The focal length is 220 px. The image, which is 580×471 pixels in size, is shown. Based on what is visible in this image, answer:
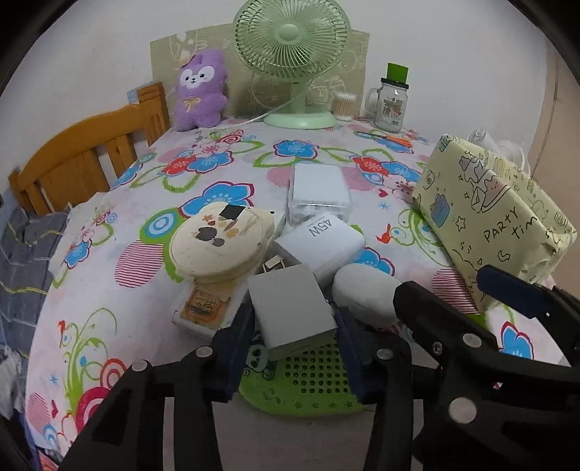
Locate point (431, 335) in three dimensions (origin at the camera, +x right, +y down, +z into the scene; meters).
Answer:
(0.047, 0.028, 0.061)

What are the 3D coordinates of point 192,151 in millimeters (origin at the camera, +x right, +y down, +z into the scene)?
(-177, -180, 338)

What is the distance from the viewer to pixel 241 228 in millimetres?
160

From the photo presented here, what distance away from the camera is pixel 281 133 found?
39.2 cm

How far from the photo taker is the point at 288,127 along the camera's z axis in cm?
41.9

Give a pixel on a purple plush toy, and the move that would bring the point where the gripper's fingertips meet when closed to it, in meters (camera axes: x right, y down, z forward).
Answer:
(200, 90), offset (-0.208, -0.404, 0.245)

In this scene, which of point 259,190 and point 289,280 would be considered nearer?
point 289,280

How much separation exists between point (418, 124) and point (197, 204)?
29.26 inches

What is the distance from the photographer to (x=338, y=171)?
0.737 feet

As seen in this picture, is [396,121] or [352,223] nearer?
[352,223]

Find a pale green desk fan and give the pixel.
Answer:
(291, 43)

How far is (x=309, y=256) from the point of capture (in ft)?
0.485

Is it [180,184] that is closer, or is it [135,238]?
[135,238]

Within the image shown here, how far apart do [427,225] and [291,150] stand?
0.769 feet

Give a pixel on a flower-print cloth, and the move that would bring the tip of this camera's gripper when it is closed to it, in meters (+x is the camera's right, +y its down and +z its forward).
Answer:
(232, 152), offset (-0.097, -0.197, 0.196)

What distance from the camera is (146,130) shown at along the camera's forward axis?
45.5cm

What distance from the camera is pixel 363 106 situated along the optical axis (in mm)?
534

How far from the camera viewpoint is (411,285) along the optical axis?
85 millimetres

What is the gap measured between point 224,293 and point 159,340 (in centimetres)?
6.2

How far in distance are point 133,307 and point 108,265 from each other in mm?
68
